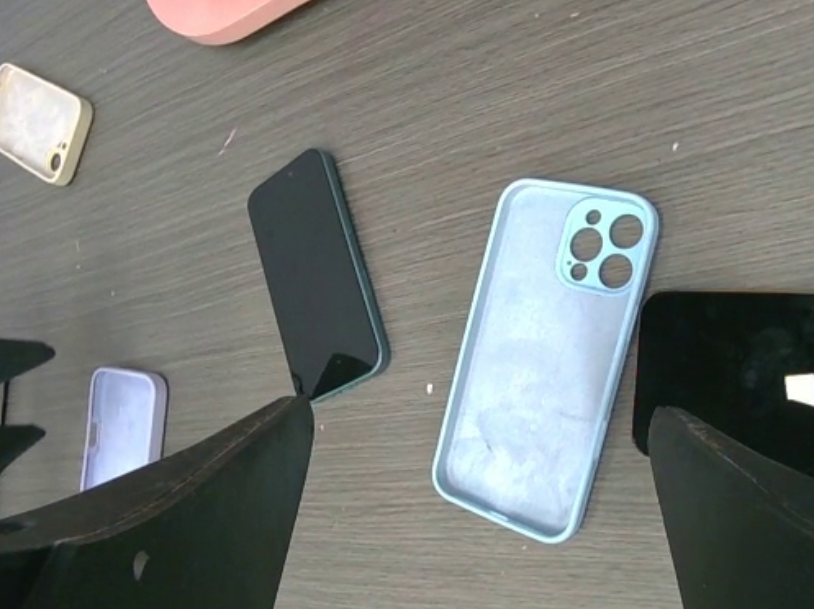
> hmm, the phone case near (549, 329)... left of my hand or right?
Right.
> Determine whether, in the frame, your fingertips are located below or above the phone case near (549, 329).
Below.
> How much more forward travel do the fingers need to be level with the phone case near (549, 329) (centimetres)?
12.4 centimetres.
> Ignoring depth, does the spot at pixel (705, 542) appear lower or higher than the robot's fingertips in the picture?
Lower.
